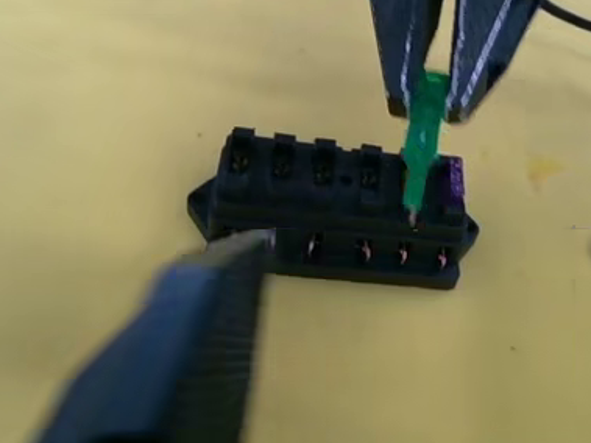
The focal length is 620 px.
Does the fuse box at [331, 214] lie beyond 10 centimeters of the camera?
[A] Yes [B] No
A
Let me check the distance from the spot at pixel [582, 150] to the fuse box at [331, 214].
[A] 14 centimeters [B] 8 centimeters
A
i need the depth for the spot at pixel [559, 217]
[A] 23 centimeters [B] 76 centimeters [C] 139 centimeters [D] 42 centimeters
A
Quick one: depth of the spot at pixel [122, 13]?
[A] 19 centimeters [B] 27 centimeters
B
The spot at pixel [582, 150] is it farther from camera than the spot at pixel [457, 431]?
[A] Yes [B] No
A
